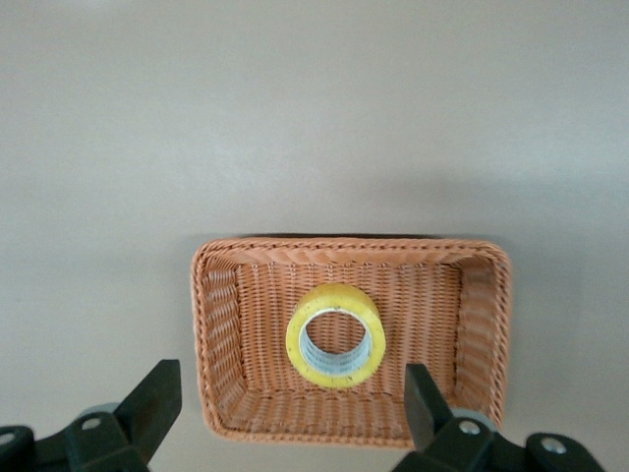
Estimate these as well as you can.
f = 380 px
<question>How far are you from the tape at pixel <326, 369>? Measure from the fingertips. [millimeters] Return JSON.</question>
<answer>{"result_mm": 301}</answer>
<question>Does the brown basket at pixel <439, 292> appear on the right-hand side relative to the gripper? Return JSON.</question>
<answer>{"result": true}</answer>
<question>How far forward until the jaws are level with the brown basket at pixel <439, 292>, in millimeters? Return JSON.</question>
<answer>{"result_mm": 299}</answer>
